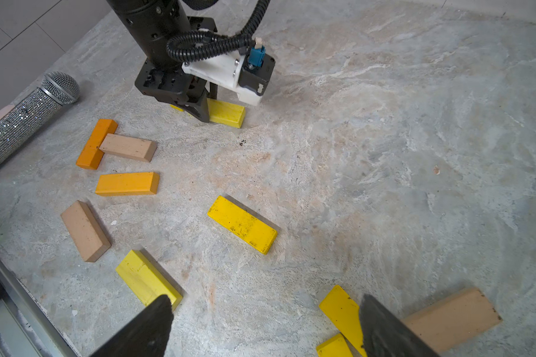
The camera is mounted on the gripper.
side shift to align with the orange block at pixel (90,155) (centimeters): 28.9 to the left
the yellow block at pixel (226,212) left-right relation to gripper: left
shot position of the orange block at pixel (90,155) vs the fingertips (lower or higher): higher
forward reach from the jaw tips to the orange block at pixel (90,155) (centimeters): 25.9
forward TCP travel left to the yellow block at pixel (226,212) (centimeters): 15.9
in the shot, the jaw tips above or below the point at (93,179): below
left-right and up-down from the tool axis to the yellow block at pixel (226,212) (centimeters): 4.9 to the left / 5.5 down
